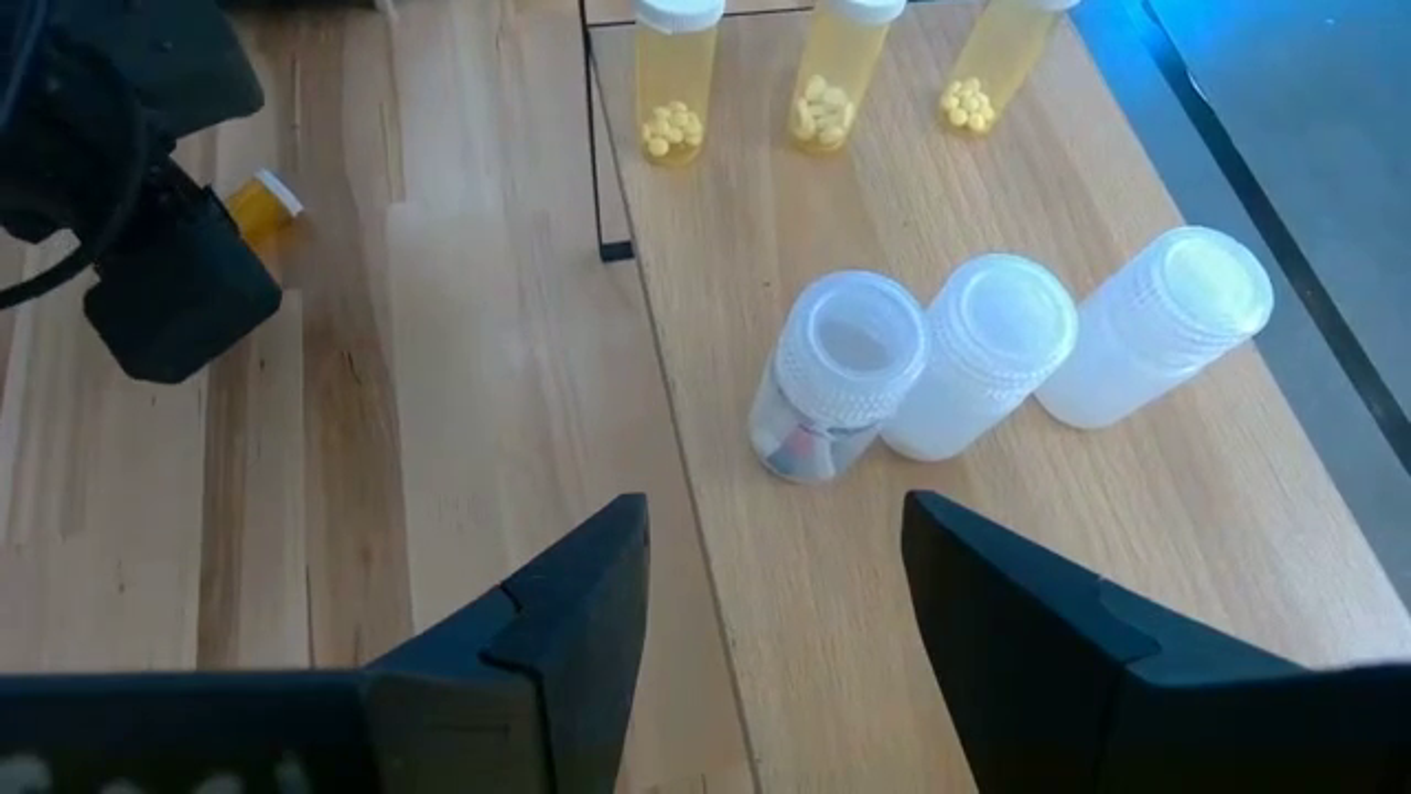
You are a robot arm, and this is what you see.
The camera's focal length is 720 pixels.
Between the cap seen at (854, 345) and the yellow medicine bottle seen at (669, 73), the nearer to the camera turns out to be the cap.
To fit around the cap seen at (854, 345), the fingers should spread 30 mm.
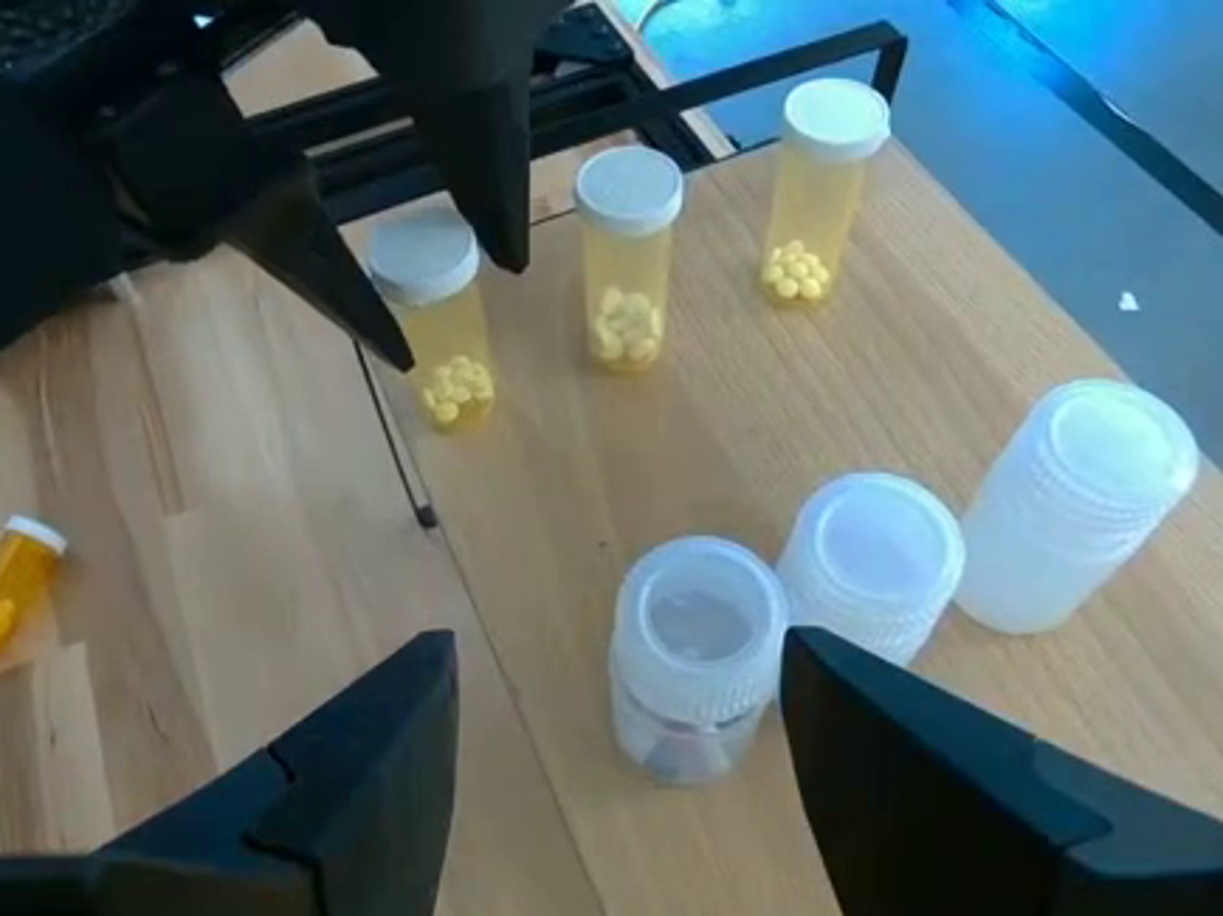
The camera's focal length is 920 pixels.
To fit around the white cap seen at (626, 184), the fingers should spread 26 mm.
